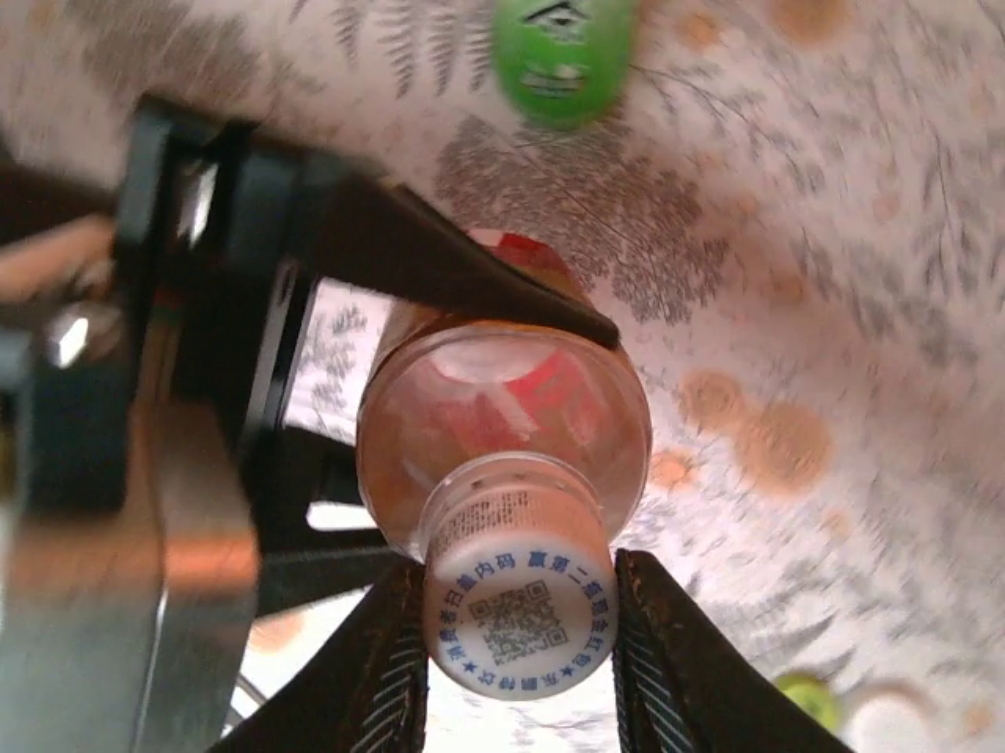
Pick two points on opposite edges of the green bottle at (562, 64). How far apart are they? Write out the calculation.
Physical size: about 6.0 cm
Opposite edges: (493, 64), (628, 64)
Apparent size = 628 - 493 = 135 px
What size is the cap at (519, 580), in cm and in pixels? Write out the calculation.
Physical size: about 3.7 cm
Opposite edges: (518, 453), (521, 698)
Apparent size = sqrt((521 - 518)^2 + (698 - 453)^2) = 245 px
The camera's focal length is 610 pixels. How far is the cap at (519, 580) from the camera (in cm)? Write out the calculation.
Distance = focal length * physical size / apparent size = 610 * 3.7 / 245 = 9.2 cm
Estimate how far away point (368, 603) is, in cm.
7.5
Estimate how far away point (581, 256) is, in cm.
30.3
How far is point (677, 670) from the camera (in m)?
0.06
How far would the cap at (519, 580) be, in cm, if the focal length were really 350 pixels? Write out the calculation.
Distance = focal length * physical size / apparent size = 350 * 3.7 / 245 = 5.3 cm
